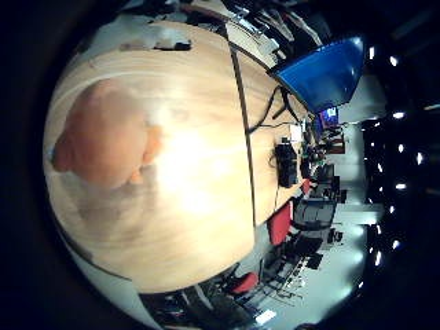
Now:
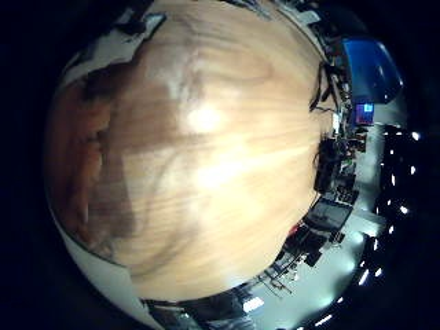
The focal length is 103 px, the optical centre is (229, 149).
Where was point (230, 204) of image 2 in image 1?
[201, 167]
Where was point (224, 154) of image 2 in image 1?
[197, 147]
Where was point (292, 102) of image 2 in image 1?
[227, 127]
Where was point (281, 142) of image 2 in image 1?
[222, 144]
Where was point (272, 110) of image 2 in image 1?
[216, 132]
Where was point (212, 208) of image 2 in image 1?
[194, 167]
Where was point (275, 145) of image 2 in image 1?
[219, 145]
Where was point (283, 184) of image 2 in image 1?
[228, 165]
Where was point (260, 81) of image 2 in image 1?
[210, 122]
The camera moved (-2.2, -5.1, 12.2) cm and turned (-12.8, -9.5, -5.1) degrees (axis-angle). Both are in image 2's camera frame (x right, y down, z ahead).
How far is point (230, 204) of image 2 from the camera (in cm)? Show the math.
In image 1: (201, 167)
Lens distortion: small
Without the rotation = (201, 167) rotated by (12.8, 9.5, 5.1) degrees = (219, 142)
Shift in y = 142 - 204 = -62 px
Pixels from centre = 142 - 149 = -7 px
Depth = (focal length * move down - pixels from centre * move ahead) / shift = (103 * (-5.1) - (-7) * 12.2) / (-62) = (-525.3 - (-85.4)) / (-62) = -439.9 / (-62) = 7.1 cm
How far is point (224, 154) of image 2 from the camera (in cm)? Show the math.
In image 1: (197, 147)
Lens distortion: small
Without the rotation = (197, 147) rotated by (12.8, 9.5, 5.1) degrees = (216, 122)
Shift in y = 122 - 154 = -32 px
Pixels from centre = 122 - 149 = -27 px
Depth = (focal length * move down - pixels from centre * move ahead) / shift = (103 * (-5.1) - (-27) * 12.2) / (-32) = (-525.3 - (-329.4)) / (-32) = -195.9 / (-32) = 6.1 cm
